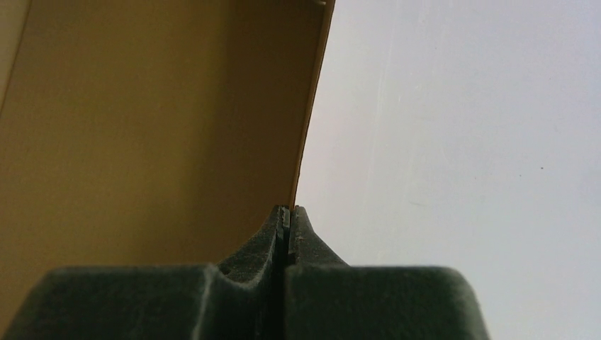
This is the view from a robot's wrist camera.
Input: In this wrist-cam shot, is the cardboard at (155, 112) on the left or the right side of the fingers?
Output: Left.
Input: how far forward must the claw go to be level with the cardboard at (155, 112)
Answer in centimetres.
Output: ~8.8 cm.
